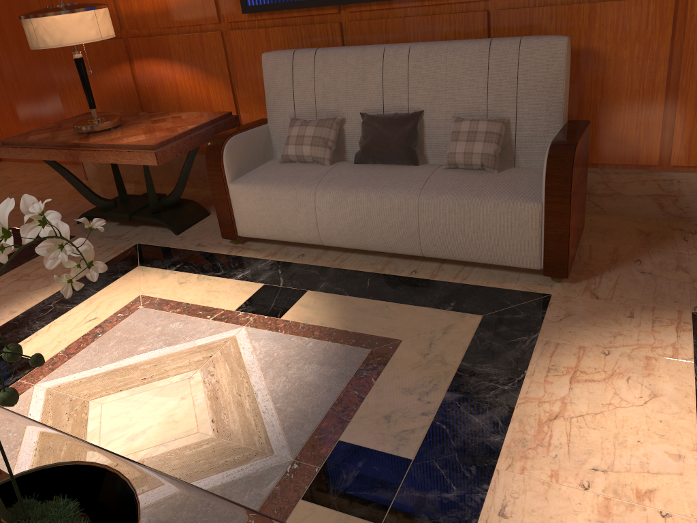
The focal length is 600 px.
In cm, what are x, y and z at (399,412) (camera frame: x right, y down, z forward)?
(16, 56, 194)

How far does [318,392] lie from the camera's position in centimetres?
208

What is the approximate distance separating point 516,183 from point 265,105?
1.75 m

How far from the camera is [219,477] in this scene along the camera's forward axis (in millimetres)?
1780

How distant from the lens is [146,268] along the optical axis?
3.16 m

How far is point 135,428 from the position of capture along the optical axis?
2.02 m

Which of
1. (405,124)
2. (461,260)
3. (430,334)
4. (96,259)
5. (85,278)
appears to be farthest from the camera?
(96,259)

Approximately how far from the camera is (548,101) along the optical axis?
2665 mm

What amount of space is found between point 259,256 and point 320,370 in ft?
3.53

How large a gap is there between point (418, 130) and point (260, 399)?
154cm

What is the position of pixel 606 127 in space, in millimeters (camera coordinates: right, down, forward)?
(1235, -526, 2892)

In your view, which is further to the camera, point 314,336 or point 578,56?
point 578,56

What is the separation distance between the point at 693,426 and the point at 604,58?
1717mm

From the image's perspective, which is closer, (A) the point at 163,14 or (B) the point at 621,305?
(B) the point at 621,305

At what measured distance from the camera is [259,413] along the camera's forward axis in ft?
6.62

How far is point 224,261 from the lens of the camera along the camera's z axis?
312 cm

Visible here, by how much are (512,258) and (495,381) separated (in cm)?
70

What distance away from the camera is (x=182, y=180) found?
3.70 meters

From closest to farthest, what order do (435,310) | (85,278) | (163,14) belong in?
(435,310) → (85,278) → (163,14)

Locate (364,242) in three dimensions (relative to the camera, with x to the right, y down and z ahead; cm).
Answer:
(8, 2, 287)

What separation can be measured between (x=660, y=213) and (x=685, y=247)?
34 cm

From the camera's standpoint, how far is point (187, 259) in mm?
3206

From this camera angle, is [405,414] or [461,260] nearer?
[405,414]
